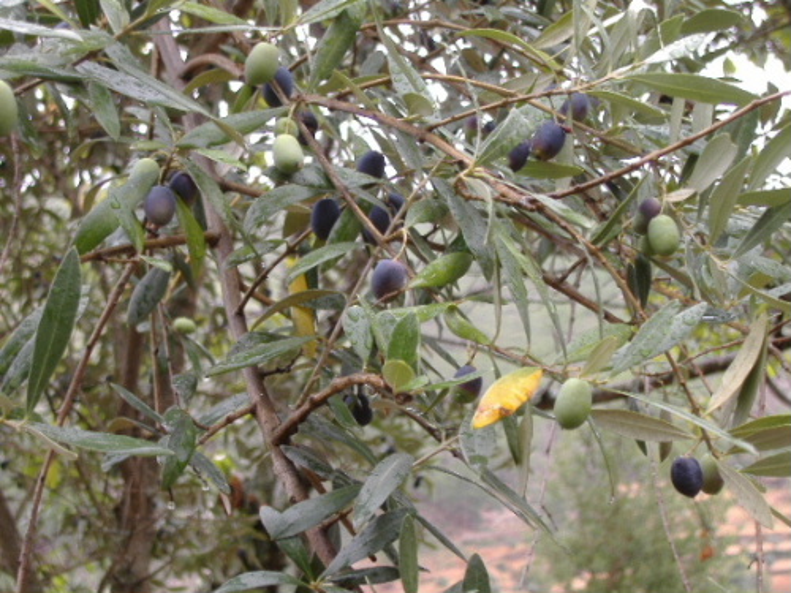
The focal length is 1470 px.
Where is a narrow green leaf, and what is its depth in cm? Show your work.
Position in the image: (54, 326)
Endpoints: (30, 411), (76, 252)
Size in the image = √((76 - 30)² + (411 - 252)²) = 166 px
Real size ≈ 6.5 cm
Distance = focal length × real size / size in the image = 1470 × 6.5 / 166 = 57.6 cm
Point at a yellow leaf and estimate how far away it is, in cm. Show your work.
Position in the image: (507, 396)
Endpoints: (473, 424), (540, 369)
Size in the image = √((540 - 473)² + (424 - 369)²) = 87 px
Real size ≈ 3.2 cm
Distance = focal length × real size / size in the image = 1470 × 3.2 / 87 = 54.1 cm
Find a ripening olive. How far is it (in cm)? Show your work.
Position in the image: (573, 404)
Endpoints: (565, 429), (581, 380)
Size in the image = √((581 - 565)² + (429 - 380)²) = 52 px
Real size ≈ 1.9 cm
Distance = focal length × real size / size in the image = 1470 × 1.9 / 52 = 53.7 cm
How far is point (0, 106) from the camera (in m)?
0.57
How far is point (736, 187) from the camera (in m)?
0.62
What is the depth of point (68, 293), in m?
0.57
